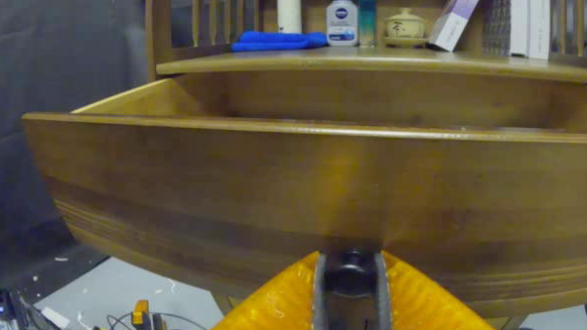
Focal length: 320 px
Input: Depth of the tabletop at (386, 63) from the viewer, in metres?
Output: 0.272
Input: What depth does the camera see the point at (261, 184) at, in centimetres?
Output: 14.7
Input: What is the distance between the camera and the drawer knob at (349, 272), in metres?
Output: 0.127
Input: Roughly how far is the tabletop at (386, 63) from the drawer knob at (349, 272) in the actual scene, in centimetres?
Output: 22.5
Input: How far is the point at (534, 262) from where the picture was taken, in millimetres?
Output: 124
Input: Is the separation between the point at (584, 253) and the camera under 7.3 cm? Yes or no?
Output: No
